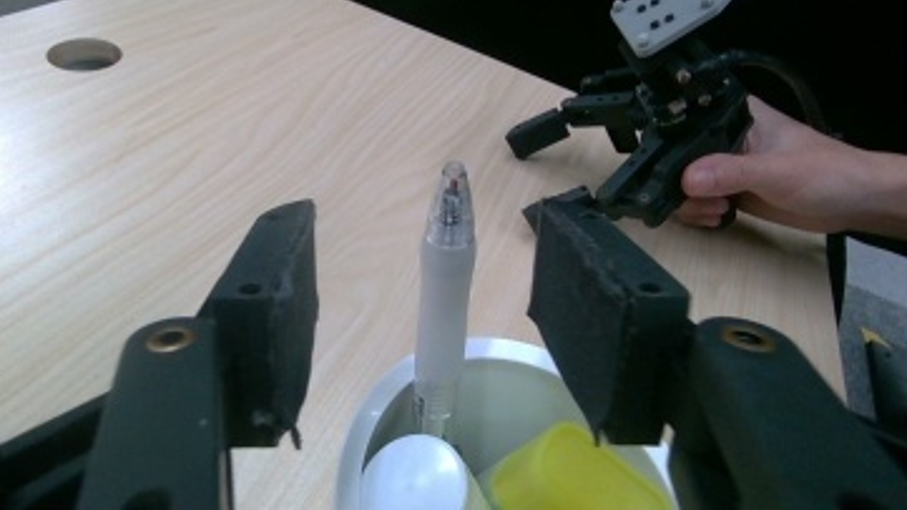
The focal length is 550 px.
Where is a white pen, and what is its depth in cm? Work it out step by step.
Pixel: (445, 255)
Endpoints: (420, 298), (468, 301)
Size in the image = √((468 − 420)² + (301 − 298)²) = 48 px
True size ≈ 1.0 cm
Distance from the camera = focal length × true size ÷ size in the image = 550 × 1.0 ÷ 48 = 11.5 cm
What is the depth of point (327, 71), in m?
0.437
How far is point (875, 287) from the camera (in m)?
1.233
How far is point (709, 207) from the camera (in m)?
0.337
